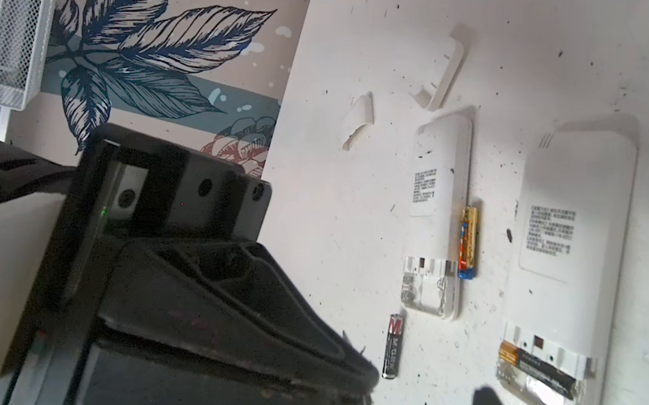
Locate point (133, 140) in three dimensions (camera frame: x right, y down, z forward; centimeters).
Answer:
(-5.8, -1.9, 14.5)

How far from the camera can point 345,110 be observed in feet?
1.569

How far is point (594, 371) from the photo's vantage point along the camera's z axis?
0.166m

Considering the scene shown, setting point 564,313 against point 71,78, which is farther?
point 71,78

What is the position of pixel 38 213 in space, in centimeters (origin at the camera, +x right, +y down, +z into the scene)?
(-8.1, 0.2, 14.2)

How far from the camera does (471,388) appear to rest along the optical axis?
0.242m

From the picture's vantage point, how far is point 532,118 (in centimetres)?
22.3

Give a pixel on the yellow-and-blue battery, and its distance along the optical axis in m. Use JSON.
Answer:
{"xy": [468, 242], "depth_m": 0.253}

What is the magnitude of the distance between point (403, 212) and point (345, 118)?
166 mm

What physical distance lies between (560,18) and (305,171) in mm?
391

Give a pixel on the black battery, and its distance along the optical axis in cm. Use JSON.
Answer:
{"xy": [394, 345], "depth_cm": 31.2}

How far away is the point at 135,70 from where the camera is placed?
2.370ft

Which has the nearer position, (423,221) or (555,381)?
(555,381)

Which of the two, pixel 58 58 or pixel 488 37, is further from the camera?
pixel 58 58

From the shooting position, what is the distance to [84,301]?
13.9cm

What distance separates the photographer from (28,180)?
18.0 centimetres

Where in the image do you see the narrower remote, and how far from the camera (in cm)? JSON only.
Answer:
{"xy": [436, 217], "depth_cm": 26.8}

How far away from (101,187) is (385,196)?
252 millimetres

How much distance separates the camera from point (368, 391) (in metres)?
0.132

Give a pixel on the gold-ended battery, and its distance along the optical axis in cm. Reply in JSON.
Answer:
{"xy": [547, 375], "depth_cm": 18.0}

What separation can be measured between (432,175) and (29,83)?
564 mm
